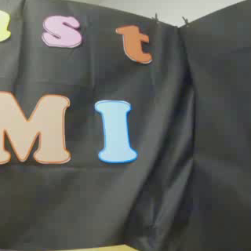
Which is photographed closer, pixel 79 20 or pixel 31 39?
pixel 31 39

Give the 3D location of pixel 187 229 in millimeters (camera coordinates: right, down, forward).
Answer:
(320, 518, 1086)

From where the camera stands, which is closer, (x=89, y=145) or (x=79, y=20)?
(x=89, y=145)

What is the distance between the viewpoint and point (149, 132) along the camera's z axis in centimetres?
116.7

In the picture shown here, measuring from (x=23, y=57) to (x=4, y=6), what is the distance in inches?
14.42

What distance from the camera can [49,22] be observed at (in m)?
1.11

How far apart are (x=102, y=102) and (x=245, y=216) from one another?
2.618 ft

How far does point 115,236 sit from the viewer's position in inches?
37.65

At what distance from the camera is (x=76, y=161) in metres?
1.01

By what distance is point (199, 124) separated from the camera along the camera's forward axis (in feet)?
4.01

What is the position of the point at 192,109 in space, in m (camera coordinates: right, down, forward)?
(0.344, -0.103, 1.278)

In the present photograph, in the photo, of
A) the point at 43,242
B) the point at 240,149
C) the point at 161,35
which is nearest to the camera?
the point at 43,242

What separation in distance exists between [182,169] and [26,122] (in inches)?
28.99

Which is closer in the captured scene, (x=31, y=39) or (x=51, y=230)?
(x=51, y=230)

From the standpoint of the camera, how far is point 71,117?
1050mm

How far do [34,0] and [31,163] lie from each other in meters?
0.96

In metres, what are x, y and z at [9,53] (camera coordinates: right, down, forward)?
(-0.461, -0.378, 0.985)

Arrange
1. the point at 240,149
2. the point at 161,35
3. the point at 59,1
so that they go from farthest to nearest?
1. the point at 161,35
2. the point at 59,1
3. the point at 240,149

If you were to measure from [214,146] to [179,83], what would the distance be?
0.39 metres

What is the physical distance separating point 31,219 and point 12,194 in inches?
5.52

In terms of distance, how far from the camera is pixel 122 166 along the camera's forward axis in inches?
42.79

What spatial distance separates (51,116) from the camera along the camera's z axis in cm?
100.9

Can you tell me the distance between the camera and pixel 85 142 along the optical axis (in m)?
1.05
